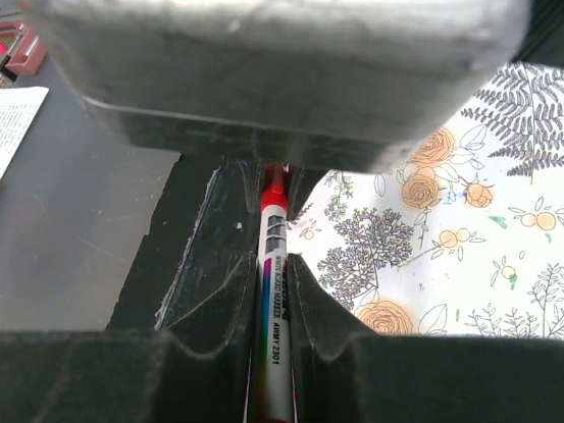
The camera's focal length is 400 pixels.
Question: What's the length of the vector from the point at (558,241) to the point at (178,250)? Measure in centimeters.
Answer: approximately 28.8 centimeters

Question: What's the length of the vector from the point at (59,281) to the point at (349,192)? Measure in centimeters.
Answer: approximately 29.8 centimeters

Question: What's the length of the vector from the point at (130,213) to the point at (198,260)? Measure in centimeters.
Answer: approximately 10.3 centimeters

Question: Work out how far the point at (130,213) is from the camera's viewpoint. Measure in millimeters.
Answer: approximately 399 millimeters

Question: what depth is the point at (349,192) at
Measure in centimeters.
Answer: approximately 32.2 centimeters

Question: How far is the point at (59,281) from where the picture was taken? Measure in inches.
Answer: approximately 15.5 inches

